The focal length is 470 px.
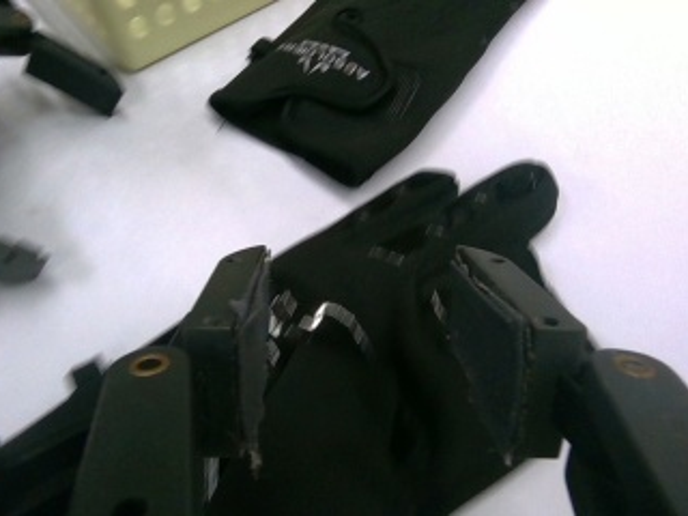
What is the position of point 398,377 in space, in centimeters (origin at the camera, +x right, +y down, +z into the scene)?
(1.8, 3.8, 15.2)

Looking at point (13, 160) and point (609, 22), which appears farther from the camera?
point (609, 22)

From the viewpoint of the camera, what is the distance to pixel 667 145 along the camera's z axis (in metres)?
0.201

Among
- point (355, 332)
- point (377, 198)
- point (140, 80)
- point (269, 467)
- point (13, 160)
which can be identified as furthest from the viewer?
point (140, 80)

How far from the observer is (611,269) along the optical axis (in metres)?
0.173

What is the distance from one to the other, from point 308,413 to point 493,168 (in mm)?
125

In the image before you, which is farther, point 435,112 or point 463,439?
point 435,112

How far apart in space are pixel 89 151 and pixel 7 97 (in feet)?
0.219

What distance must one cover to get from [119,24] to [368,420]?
209 millimetres

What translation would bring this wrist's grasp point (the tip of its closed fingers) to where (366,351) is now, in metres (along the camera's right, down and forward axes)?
(0.004, 0.025, 0.044)

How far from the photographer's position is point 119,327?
167 millimetres

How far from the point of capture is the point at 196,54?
244 mm

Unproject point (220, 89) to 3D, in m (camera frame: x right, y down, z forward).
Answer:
(-0.062, -0.084, 0.230)

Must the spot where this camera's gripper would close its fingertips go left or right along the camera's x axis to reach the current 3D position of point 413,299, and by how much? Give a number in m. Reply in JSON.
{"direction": "right", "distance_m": 0.021}

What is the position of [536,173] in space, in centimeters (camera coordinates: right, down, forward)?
(7.5, -3.3, 18.5)

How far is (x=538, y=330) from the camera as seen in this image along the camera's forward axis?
7.0cm

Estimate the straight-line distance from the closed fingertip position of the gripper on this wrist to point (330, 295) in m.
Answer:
0.054

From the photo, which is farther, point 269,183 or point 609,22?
point 609,22

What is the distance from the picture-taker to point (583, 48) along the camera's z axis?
23.4cm

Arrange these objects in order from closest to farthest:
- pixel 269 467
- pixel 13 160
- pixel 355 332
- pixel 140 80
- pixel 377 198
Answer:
pixel 269 467, pixel 355 332, pixel 377 198, pixel 13 160, pixel 140 80

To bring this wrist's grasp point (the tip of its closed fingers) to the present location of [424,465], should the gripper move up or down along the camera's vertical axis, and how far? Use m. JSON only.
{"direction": "down", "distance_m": 0.055}

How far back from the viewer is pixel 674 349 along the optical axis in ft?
0.518

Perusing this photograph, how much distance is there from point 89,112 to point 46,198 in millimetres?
53

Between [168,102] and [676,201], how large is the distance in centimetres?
22.6

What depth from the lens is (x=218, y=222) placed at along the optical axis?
0.189 m

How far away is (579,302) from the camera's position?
167 millimetres

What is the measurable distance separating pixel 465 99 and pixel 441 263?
90 millimetres
